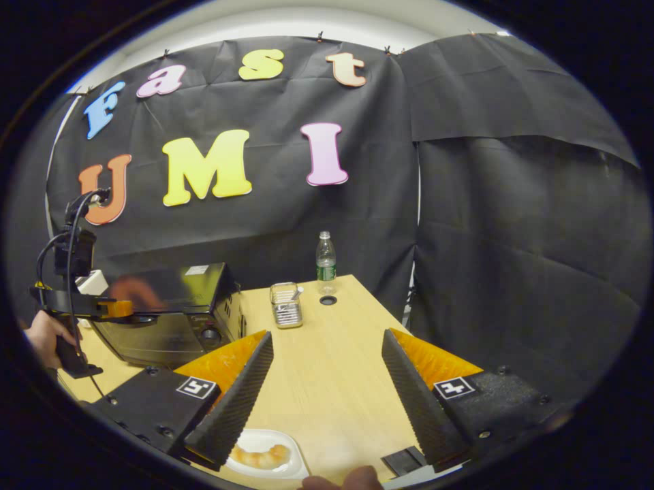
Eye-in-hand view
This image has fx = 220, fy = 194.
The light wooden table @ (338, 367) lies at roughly 0.368 metres from the camera.
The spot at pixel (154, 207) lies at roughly 0.634 metres from the camera.
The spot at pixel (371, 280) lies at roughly 1.013 metres from the camera.
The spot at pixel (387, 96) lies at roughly 0.859 metres from the camera.
